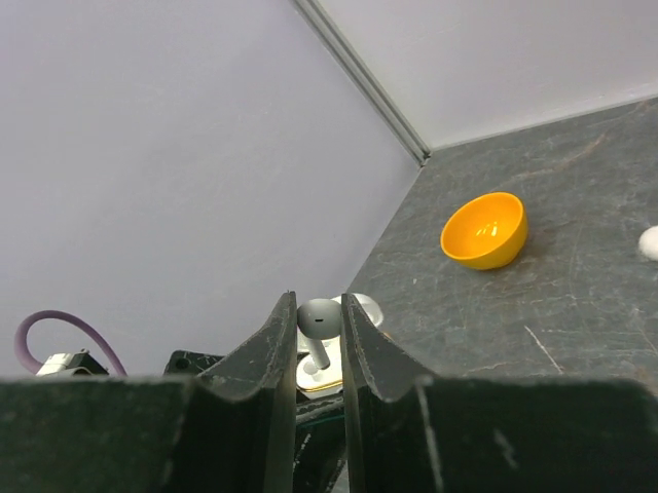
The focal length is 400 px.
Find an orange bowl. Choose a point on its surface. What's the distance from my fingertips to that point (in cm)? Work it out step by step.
Where the fingertips would meet: at (321, 303), depth ~ 14.9 cm
Orange bowl: at (485, 235), depth ~ 54.0 cm
Forward = object depth - fingertip depth = 54.0 - 14.9 = 39.1 cm
Right of the fingertips ~ 21.6 cm
Down from the fingertips ~ -3.6 cm
Total distance = sqrt(forward**2 + right**2 + down**2) = sqrt(39.1**2 + 21.6**2 + (-3.6)**2) = 44.8 cm
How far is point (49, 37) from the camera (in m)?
0.552
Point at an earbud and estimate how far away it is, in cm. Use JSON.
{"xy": [319, 315], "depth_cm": 14.8}
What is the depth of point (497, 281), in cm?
51.0
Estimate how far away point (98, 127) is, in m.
0.585
